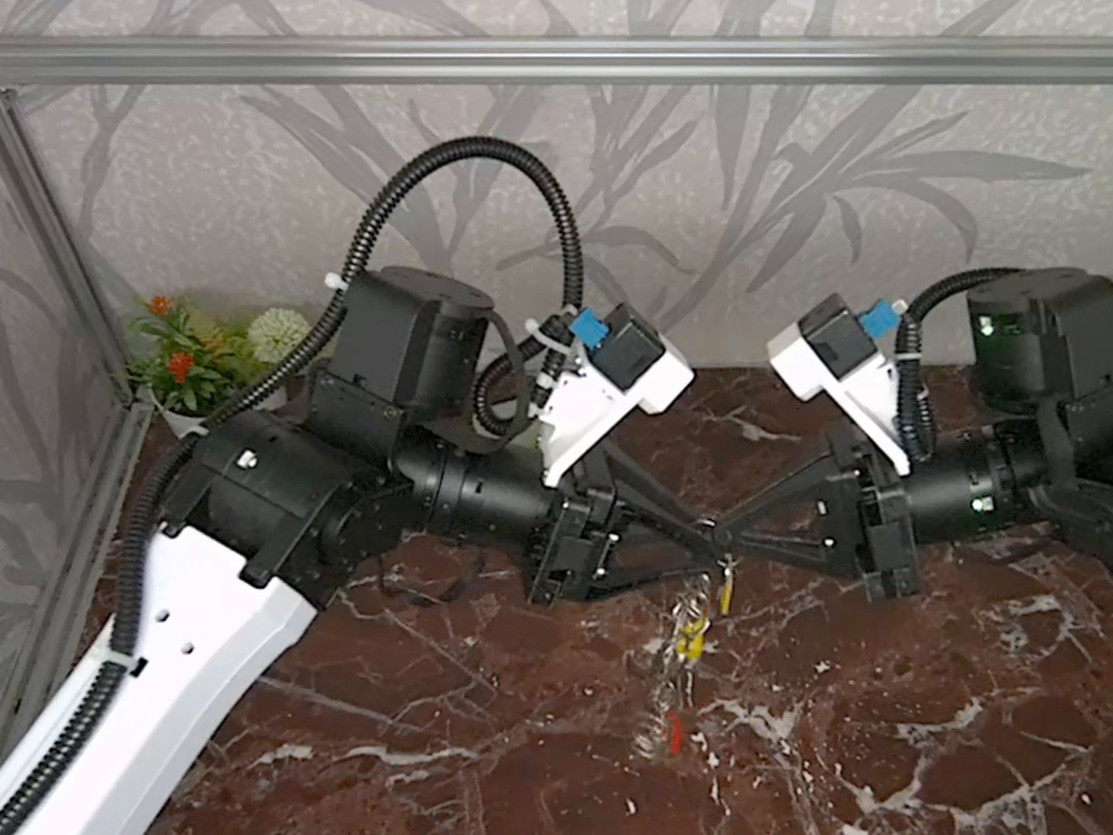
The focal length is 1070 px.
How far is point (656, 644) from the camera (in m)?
1.01
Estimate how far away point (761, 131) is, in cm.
104.5
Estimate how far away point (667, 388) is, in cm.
52.9
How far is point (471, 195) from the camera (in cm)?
109.2
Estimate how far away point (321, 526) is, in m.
0.45
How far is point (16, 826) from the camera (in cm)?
40.6
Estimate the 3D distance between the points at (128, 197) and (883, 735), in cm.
90.1
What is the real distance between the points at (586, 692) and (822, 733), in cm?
21.3
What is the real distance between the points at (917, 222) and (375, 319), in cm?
79.9
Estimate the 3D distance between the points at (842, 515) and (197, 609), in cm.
32.1
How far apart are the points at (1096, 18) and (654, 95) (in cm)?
39.7
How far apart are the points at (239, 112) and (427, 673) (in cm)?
56.0
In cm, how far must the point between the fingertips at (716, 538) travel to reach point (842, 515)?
7.0
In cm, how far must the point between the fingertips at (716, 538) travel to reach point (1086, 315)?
21.5
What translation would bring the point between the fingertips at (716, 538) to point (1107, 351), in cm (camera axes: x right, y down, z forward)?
17.5, -9.4, -8.4
